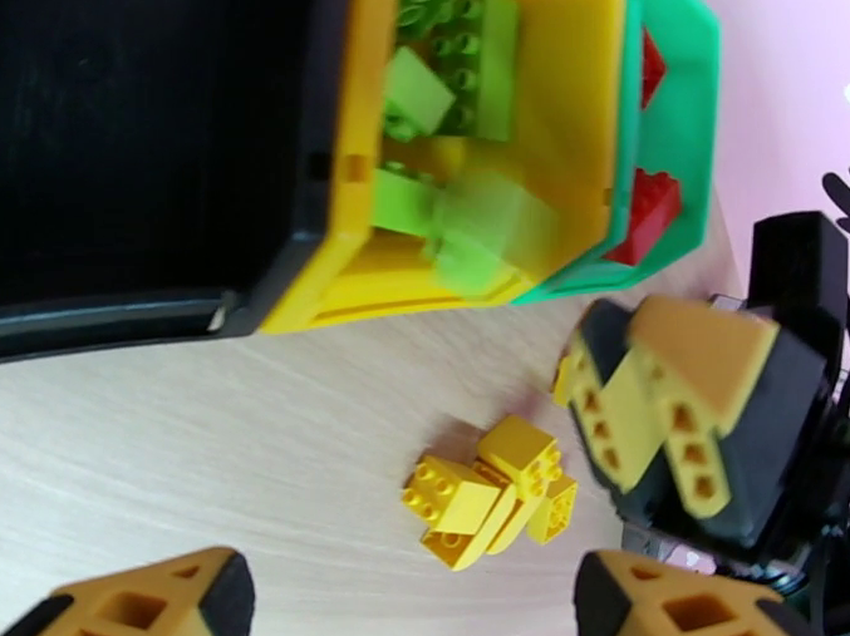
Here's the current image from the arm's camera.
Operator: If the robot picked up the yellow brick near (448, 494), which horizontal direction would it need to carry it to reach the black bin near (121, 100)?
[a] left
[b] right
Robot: a
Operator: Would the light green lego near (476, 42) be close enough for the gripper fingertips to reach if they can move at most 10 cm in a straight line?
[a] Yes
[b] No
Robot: b
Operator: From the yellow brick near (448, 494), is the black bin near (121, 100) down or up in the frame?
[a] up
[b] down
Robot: a
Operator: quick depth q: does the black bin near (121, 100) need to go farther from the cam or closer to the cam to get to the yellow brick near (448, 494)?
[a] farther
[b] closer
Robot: a
